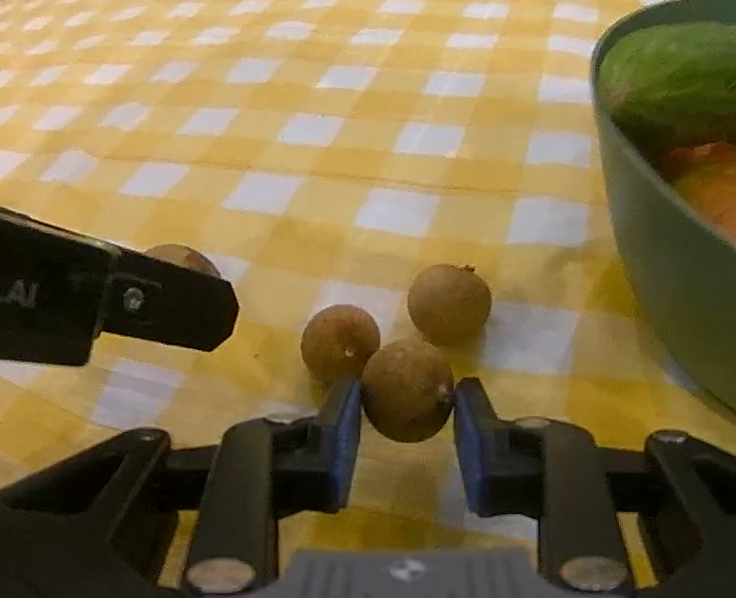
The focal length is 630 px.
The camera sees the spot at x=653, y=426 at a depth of 17.7 centimetres.
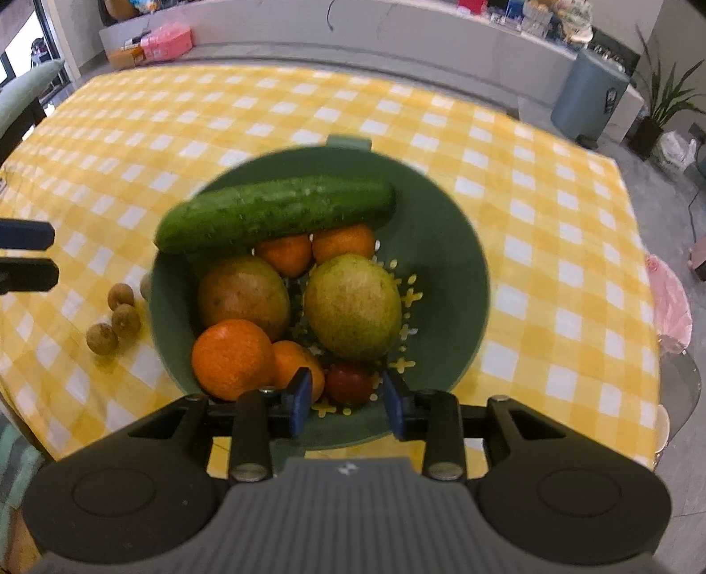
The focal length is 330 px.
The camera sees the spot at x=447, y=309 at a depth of 20.8 centimetres.
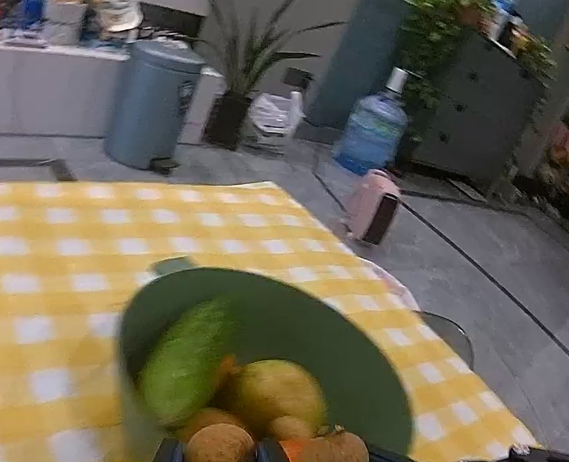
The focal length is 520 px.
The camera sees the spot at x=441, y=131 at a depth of 291.8 centimetres.
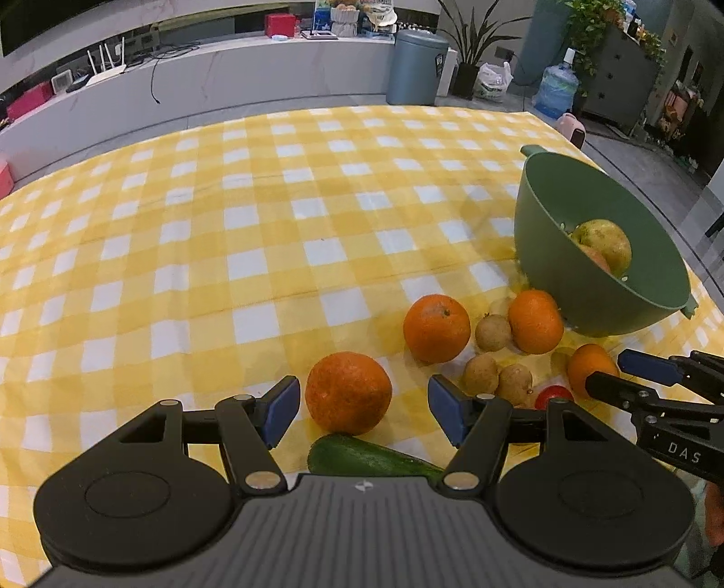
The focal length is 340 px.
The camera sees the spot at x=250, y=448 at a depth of 7.3 centimetres.
